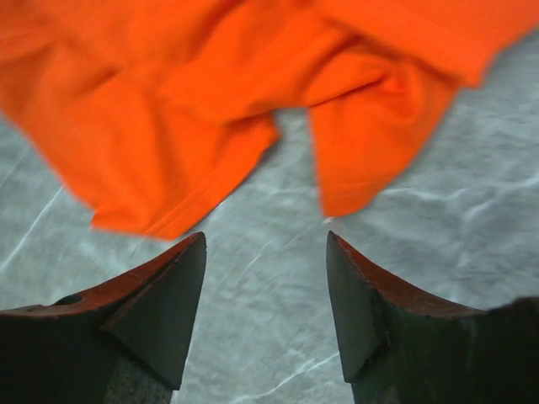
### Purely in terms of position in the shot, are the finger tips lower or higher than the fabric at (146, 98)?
Lower

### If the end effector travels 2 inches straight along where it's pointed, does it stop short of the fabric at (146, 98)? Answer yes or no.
Yes

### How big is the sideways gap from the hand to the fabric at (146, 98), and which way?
Left 3.3 inches

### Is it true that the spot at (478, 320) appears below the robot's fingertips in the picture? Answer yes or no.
Yes

